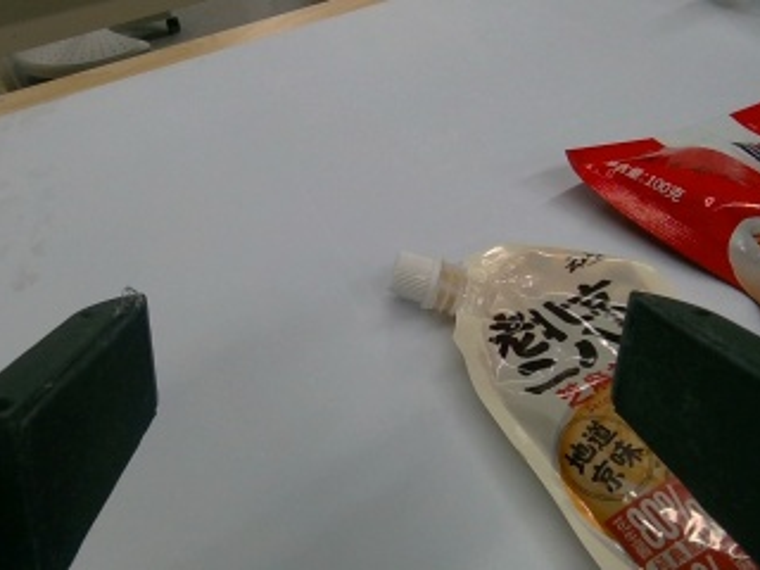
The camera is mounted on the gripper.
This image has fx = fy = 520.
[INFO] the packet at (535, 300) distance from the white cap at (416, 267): 5 cm
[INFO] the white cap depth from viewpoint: 19 cm
